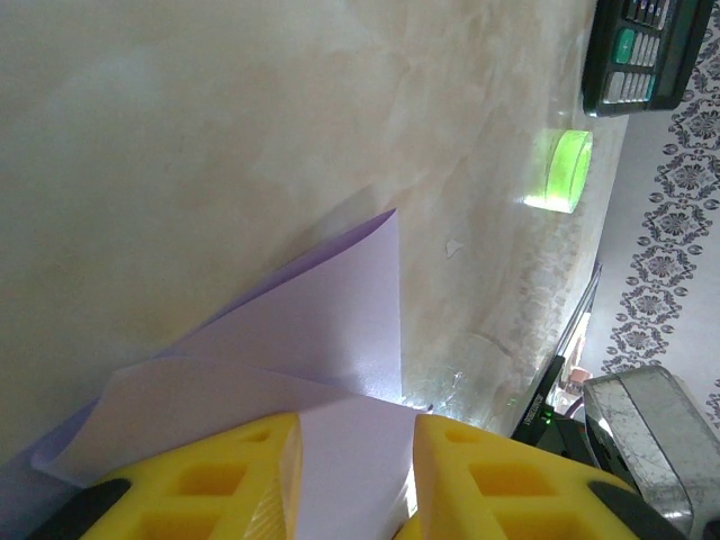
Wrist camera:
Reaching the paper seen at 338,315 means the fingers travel 0.004 meters left, 0.016 meters up and 0.022 meters forward.
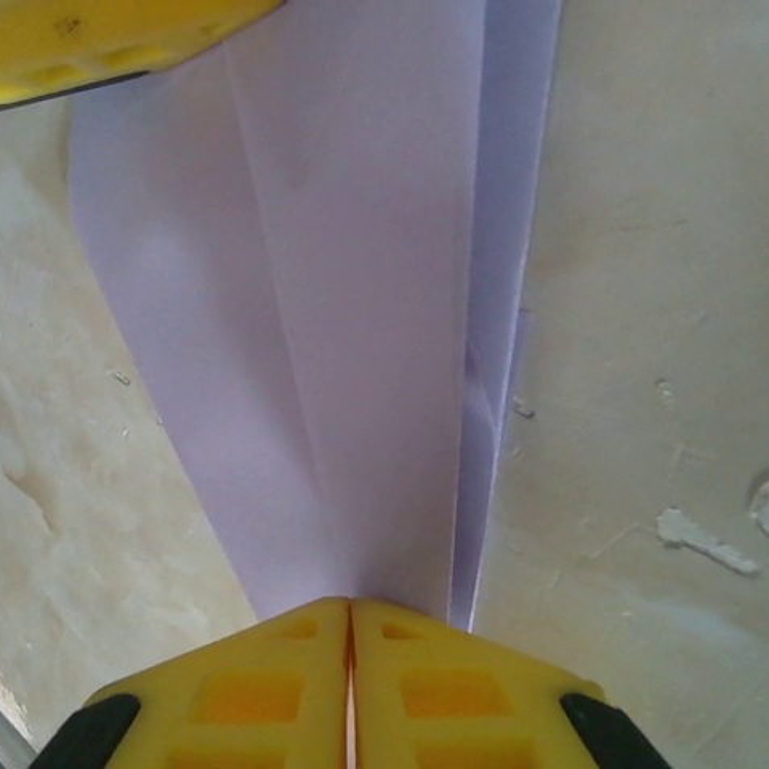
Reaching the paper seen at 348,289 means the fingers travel 0.000 meters left, 0.046 meters up and 0.021 meters forward.
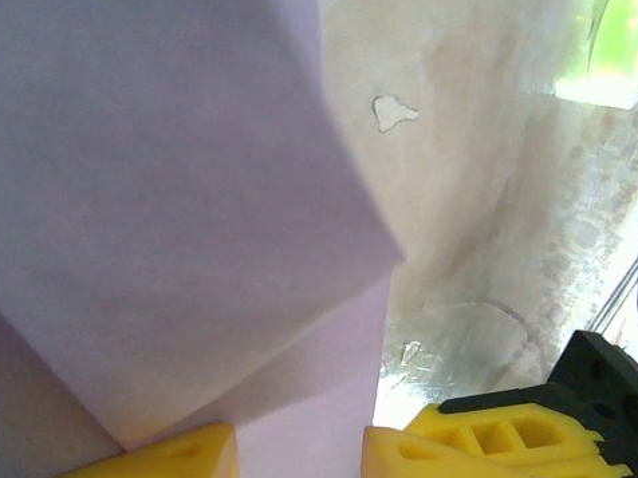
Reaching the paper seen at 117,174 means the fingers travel 0.022 meters left, 0.053 meters up and 0.009 meters back.
